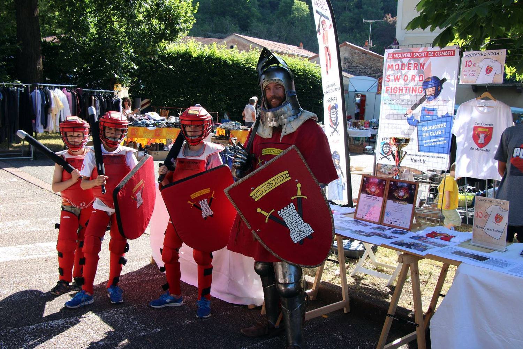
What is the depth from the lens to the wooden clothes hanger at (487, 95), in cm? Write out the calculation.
Edges: (487, 86), (475, 99)
Physical span across the view ≈ 23.0 cm
Span in the image = √((487 - 475)² + (99 - 86)²) = 18 px
Focal length ≈ 430 px
Distance from the camera = focal length × physical span / span in the image = 430 × 23.0 / 18 = 549.4 cm
